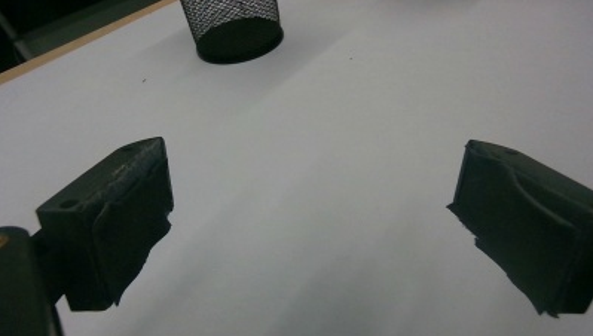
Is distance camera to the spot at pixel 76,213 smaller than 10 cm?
Yes
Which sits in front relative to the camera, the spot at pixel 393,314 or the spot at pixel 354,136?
That's the spot at pixel 393,314.
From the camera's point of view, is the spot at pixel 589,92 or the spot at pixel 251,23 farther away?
The more distant is the spot at pixel 251,23.
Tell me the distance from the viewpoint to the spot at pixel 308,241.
Around 14.5 cm.
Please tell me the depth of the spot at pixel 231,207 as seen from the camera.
16.4 cm, roughly.
